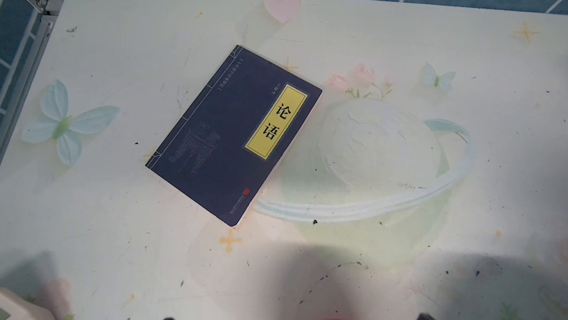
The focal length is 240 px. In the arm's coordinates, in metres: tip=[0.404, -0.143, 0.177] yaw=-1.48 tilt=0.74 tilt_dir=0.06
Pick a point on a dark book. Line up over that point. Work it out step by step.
Dark book: pixel (234, 133)
Spot straight below the gripper: (292, 276)
Gap right in the image ≈ -0.069 m
Gap up in the image ≈ 0.148 m
Image right, in the arm's axes = (cos(yaw), sin(yaw)) = (cos(-1.48), sin(-1.48)) = (0.091, -0.996)
Image up, in the arm's axes = (-sin(yaw), cos(yaw)) = (0.996, 0.091)
Move = gap right × image right + gap up × image up = -0.069 × (0.091, -0.996) + 0.148 × (0.996, 0.091) = (0.141, 0.082) m
Goal = tip + move = (0.404, -0.143) + (0.141, 0.082) = (0.545, -0.061) m
Length of the move = √(0.141² + 0.082²) = 0.163 m
Lined up before moving (within 0.02 m)? 0.163 ≥ 0.02, so no
